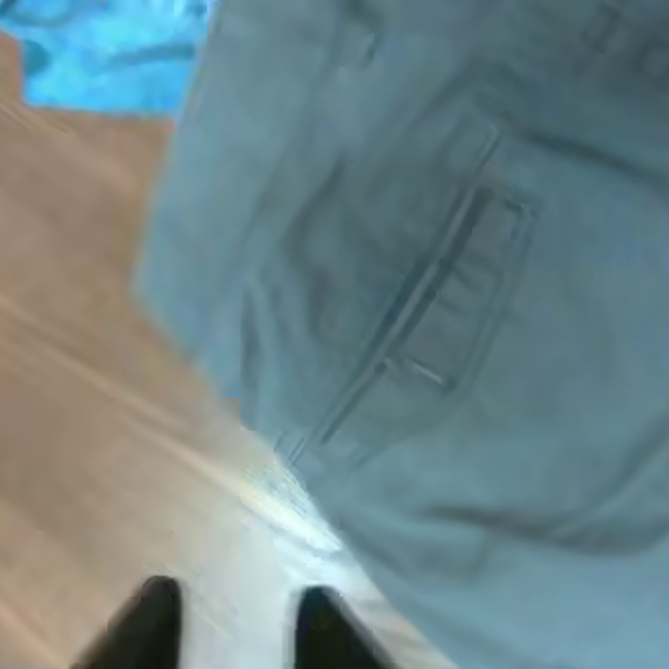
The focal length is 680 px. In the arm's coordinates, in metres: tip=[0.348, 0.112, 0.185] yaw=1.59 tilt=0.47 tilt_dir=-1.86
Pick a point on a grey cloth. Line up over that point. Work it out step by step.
Grey cloth: pixel (522, 268)
Going straight down, the gripper lands at: (456, 323)
Offset right in the picture ≈ 0.021 m
Offset up in the picture ≈ 0.024 m
Picture right, in the arm's axes = (cos(yaw), sin(yaw)) = (cos(1.59), sin(1.59)) = (-0.019, 1.000)
Picture up, in the arm's axes = (-sin(yaw), cos(yaw)) = (-1.000, -0.019)
Move = offset right × picture right + offset up × picture up = 0.021 × (-0.019, 1.000) + 0.024 × (-1.000, -0.019) = (-0.024, 0.021) m
New position = tip + move = (0.348, 0.112) + (-0.024, 0.021) = (0.324, 0.133) m
Distance to move = √((-0.024)² + 0.021²) = 0.032 m
Lined up to begin with (within 0.02 m)? 0.032 ≥ 0.02, so no
